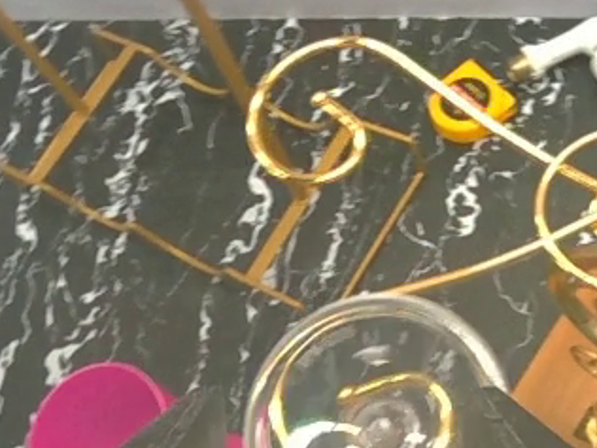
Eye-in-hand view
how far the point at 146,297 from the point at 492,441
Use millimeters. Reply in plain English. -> A straight line from the point at 146,297 to the point at 492,441 would be 580 millimeters long.
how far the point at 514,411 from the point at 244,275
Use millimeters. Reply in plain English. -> A straight line from the point at 514,411 to the point at 244,275 would be 534 millimeters long.
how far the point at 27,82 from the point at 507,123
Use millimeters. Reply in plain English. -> A straight line from the point at 27,82 to the point at 507,123 would be 475 millimeters long.
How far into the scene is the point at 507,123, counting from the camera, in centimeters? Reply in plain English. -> The point at 507,123 lies at roughly 64.0 centimeters from the camera.
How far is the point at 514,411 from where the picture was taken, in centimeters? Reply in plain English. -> The depth of the point at 514,411 is 12.2 centimeters.
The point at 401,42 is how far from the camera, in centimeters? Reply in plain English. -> Seen from the camera, the point at 401,42 lies at a depth of 71.1 centimeters.
